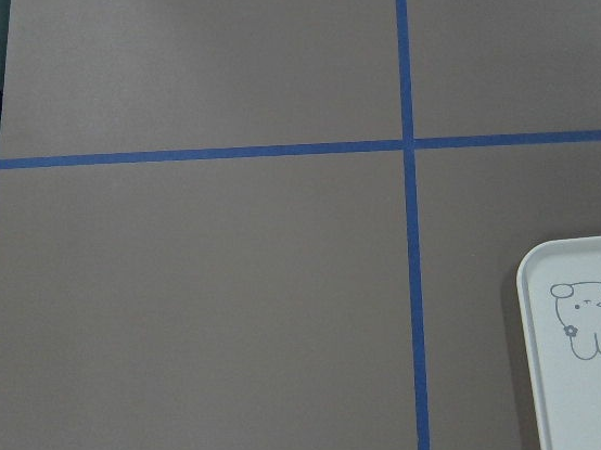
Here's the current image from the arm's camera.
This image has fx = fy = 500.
In the actual world, pixel (196,351) is how far from pixel (560,298)?
Answer: 12.3 inches.
What's the straight distance from pixel (497,105) over to pixel (18,292)?
Answer: 18.5 inches.
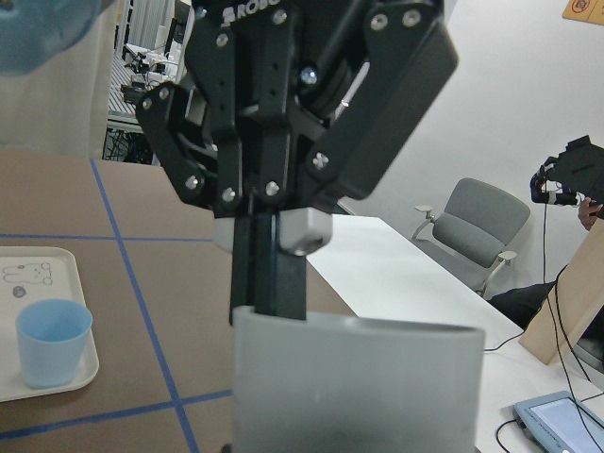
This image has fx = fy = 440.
In the actual world, pixel (554,350) is how far from pixel (280,38)?
Answer: 48.7 inches.
What's the straight distance from pixel (402,262) over to pixel (311,422)?
Answer: 53.5 inches.
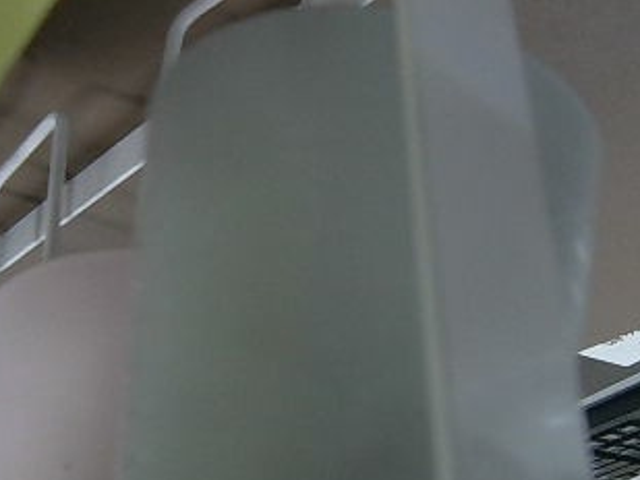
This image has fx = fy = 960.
In the actual world, pixel (197,13) is how far from pixel (357,195)?
Answer: 4.5 inches.
What's the straight distance from pixel (284,187) over to pixel (628,452)?
Answer: 29.4 inches.
